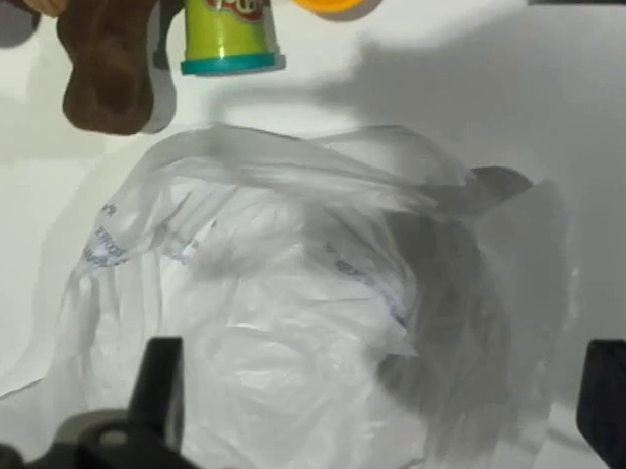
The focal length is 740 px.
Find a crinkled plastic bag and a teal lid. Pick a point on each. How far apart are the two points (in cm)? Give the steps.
Crinkled plastic bag: at (281, 379), depth: about 48.9 cm
Teal lid: at (228, 66), depth: about 38.4 cm
Gap in the image plane: about 18.1 cm
Depth gap = 48.9 - 38.4 = 10.5 cm
Distance = sqrt(gap in the image plane^2 + depth gap^2) = sqrt(18.1^2 + 10.5^2) = 20.9 cm
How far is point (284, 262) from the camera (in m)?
0.456
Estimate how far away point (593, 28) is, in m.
0.405
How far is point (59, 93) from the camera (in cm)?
42.9
